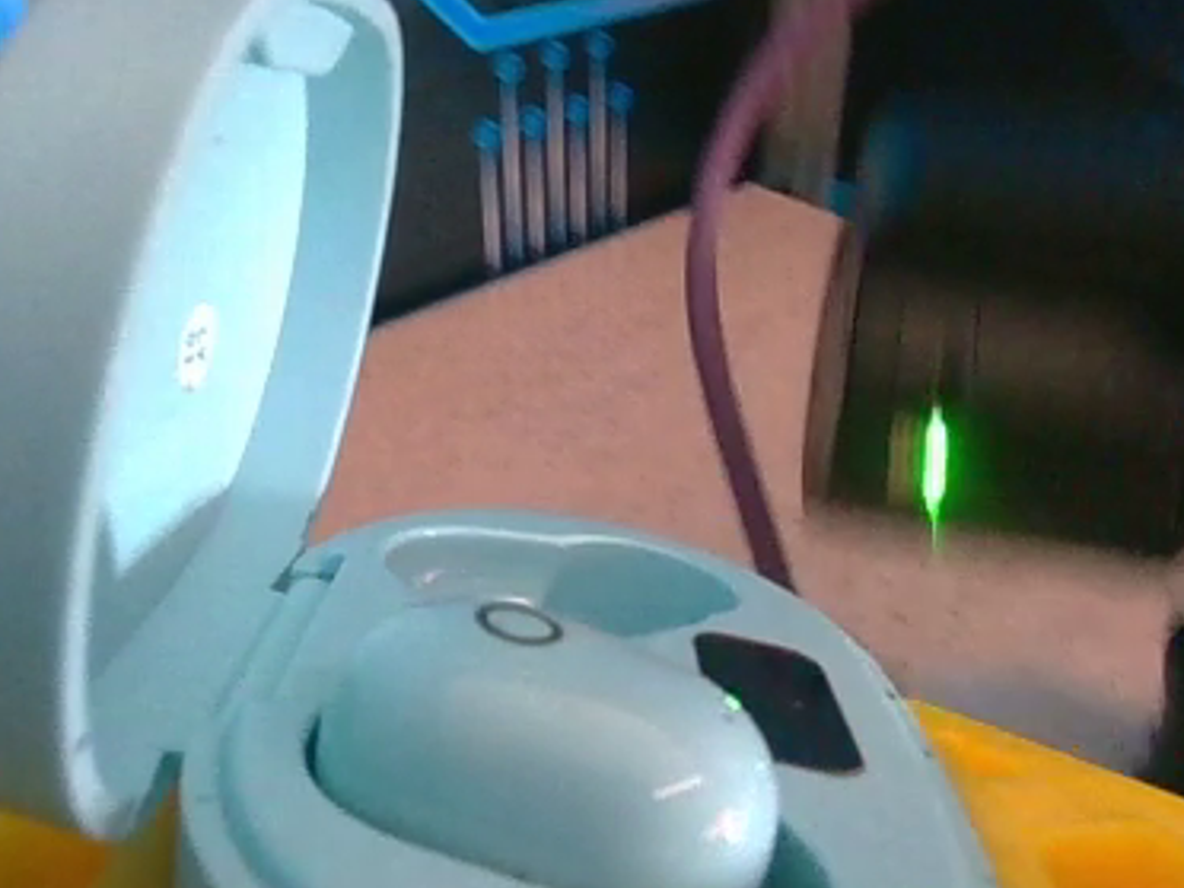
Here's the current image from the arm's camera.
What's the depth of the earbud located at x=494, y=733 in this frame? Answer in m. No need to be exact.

0.05 meters

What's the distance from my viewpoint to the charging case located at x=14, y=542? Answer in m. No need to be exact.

0.05 meters

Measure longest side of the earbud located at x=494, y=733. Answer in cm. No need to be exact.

2 centimeters

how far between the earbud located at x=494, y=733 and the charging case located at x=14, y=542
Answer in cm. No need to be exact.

2 centimeters

